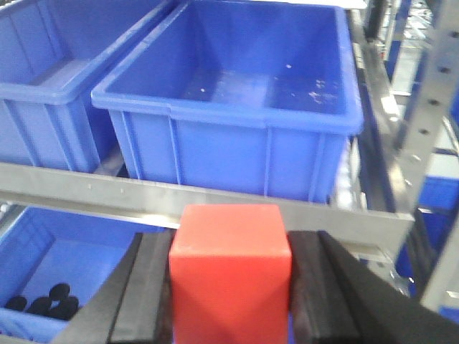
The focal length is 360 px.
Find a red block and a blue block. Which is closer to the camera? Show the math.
Red block: pixel (230, 256), depth ≈ 9.2 cm
Blue block: pixel (237, 98), depth ≈ 78.3 cm
Compare the depths: 9.2 < 78.3
Answer: red block
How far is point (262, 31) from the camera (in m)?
0.800
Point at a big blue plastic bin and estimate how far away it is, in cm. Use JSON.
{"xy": [61, 44], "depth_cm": 93.8}
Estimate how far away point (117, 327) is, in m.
0.071
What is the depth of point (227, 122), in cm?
44.9
